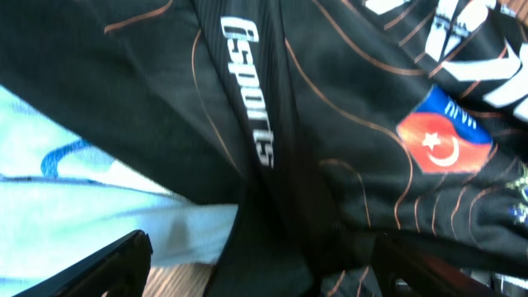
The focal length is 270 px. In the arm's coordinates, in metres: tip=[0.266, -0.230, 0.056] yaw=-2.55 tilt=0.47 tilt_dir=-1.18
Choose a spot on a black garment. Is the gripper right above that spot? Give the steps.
Black garment: at (116, 63)
Where the gripper would land: (254, 222)
Error right in the image ≈ -0.067 m
Error up in the image ≈ 0.075 m
Image right, in the arm's axes = (cos(yaw), sin(yaw)) = (cos(-2.55), sin(-2.55)) = (-0.830, -0.558)
Image up, in the arm's axes = (-sin(yaw), cos(yaw)) = (0.558, -0.830)
Move = error right × image right + error up × image up = -0.067 × (-0.830, -0.558) + 0.075 × (0.558, -0.830) = (0.097, -0.025) m
Target = tip + move = (0.266, -0.230) + (0.097, -0.025) = (0.363, -0.255) m
Length of the move = √(0.097² + (-0.025)²) = 0.100 m
Lined up (within 0.02 m)? 0.100 ≥ 0.02, so no
